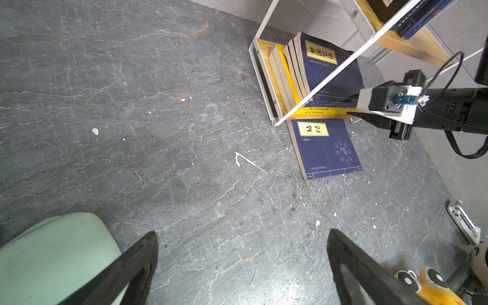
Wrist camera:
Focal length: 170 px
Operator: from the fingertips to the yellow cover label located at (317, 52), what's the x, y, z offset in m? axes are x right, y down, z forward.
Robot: 0.151, -0.225, 0.252
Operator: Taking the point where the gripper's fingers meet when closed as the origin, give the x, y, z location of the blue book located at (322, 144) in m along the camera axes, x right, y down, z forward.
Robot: 0.182, -0.052, 0.298
